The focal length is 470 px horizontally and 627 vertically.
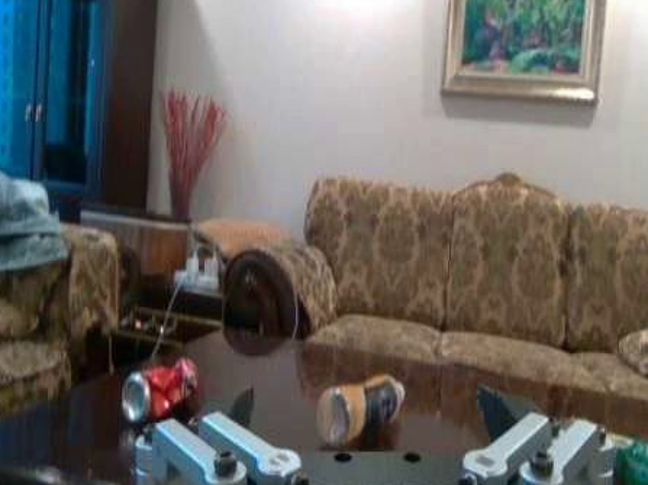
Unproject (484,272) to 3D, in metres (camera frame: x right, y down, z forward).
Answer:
(0.764, 0.109, 2.202)

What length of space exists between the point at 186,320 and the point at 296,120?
1.183 metres

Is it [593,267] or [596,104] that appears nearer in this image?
[593,267]

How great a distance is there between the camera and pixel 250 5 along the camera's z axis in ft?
9.448

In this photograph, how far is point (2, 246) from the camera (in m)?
1.359

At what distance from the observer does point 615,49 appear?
235.0 cm

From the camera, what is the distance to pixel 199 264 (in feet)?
6.968

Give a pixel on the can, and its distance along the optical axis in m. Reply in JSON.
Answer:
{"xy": [161, 391], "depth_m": 0.749}

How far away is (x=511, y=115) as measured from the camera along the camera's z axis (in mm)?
2500

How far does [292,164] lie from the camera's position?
9.235ft

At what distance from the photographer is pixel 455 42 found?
2.552 meters

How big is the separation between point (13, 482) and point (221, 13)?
2.664 m

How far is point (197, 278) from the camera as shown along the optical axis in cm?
208.1

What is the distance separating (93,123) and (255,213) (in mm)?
975

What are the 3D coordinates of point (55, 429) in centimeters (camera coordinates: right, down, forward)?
(-39.5, 20.7, 70.4)

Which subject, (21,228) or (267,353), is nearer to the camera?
(267,353)

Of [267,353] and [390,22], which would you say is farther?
[390,22]

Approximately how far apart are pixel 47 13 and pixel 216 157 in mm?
1124
